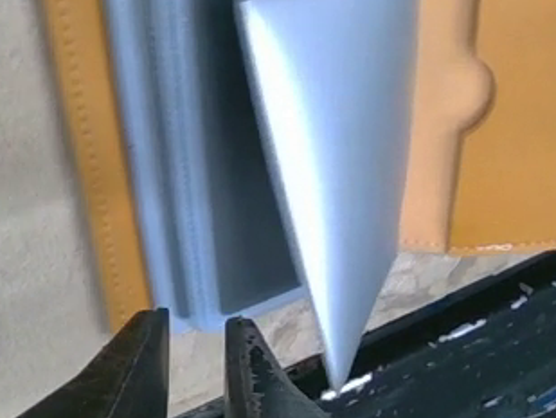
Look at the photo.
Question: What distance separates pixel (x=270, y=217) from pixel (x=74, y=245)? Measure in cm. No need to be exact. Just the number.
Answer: 5

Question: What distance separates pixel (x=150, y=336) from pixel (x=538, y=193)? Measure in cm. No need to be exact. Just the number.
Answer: 13

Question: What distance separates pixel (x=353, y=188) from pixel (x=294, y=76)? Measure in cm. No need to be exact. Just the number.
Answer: 3

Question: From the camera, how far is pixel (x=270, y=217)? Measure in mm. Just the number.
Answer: 191

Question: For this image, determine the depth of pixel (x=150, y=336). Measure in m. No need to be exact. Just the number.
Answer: 0.13

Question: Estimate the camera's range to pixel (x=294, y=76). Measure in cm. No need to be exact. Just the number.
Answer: 15

